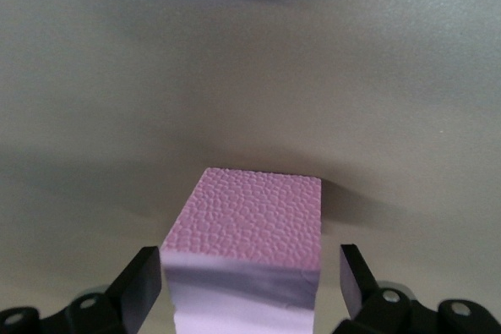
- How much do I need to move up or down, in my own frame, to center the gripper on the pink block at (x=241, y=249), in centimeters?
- up 2.0 centimetres
